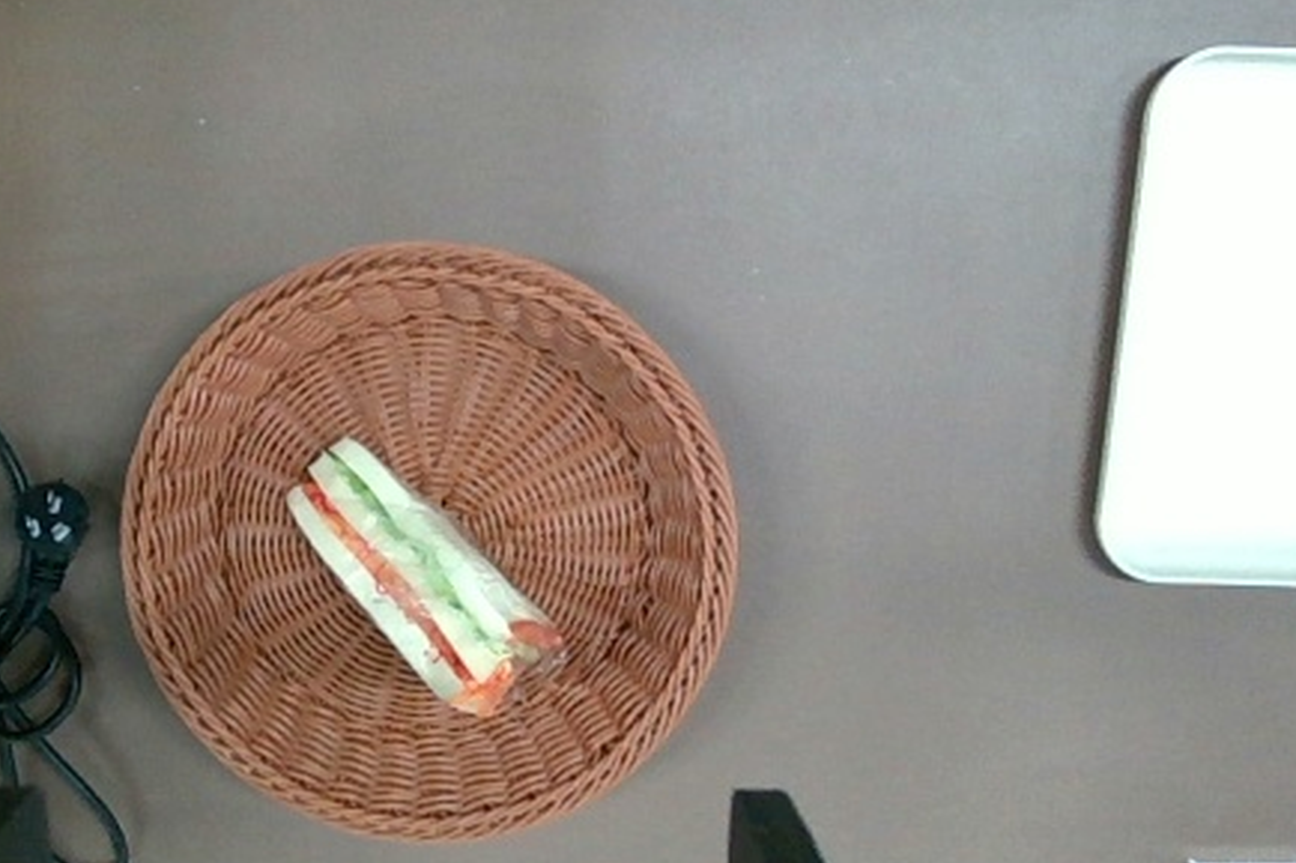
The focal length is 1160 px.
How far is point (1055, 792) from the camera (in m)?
0.622
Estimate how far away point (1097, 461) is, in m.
0.592
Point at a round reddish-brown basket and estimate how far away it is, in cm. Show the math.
Location: (240, 658)
Edges: (123, 541), (736, 541)
Size in pixels = 736 - 123 = 613 px
Physical size ~ 29.0 cm
Depth = focal length * physical size / size in pixels = 1160 * 29.0 / 613 = 54.9 cm
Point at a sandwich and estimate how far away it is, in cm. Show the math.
Location: (419, 577)
Edges: (373, 620), (458, 536)
Size in pixels = sqrt((458 - 373)**2 + (620 - 536)**2) = 120 px
Physical size ~ 5.3 cm
Depth = focal length * physical size / size in pixels = 1160 * 5.3 / 120 = 51.2 cm
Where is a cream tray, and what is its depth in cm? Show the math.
Location: (1282, 329)
Edges: (1261, 49), (1261, 586)
Size in pixels = 586 - 49 = 537 px
Physical size ~ 27.0 cm
Depth = focal length * physical size / size in pixels = 1160 * 27.0 / 537 = 58.3 cm
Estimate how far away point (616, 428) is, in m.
0.579
